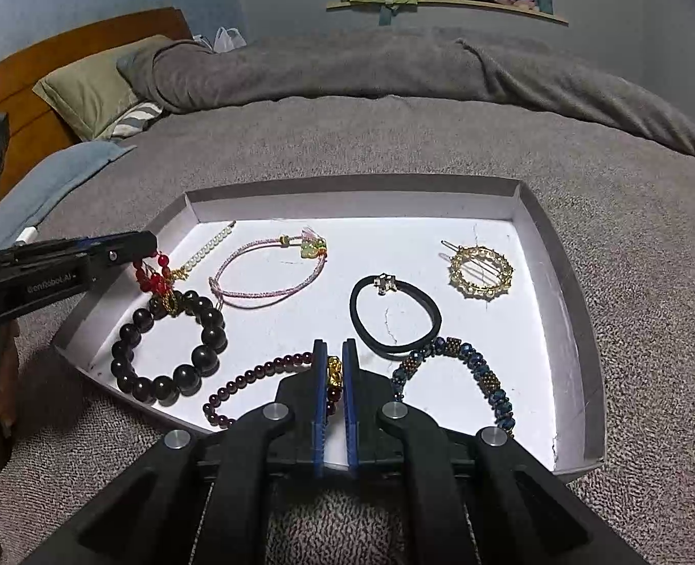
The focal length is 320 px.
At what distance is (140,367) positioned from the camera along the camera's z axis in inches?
6.38

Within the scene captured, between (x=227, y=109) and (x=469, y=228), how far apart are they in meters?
0.716

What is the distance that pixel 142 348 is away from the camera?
6.87 inches

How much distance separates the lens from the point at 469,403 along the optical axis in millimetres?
127

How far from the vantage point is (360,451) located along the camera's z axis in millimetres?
70

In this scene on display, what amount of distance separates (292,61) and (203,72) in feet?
1.121

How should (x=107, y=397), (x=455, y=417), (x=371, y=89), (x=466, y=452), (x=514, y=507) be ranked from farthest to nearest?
(x=371, y=89)
(x=107, y=397)
(x=455, y=417)
(x=466, y=452)
(x=514, y=507)

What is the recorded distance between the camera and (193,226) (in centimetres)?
27.8

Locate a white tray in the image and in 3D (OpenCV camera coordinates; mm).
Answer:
(561,297), at (110, 9, 136)

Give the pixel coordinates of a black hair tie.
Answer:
(393, 318)

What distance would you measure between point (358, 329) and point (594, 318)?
0.142m

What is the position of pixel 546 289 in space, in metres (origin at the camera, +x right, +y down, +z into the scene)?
(0.113, 0.004, 0.153)

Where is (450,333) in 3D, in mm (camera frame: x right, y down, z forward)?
(53, 26, 157)

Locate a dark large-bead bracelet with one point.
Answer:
(165,343)

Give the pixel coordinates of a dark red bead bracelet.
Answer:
[244,384]

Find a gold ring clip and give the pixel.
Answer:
(482,274)

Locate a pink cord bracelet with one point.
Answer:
(264, 272)

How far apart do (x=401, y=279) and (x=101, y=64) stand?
1.291 metres

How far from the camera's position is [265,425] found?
0.074 m

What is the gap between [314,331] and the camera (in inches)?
6.75

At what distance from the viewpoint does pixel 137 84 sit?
0.735 meters

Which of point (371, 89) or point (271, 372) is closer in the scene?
point (271, 372)
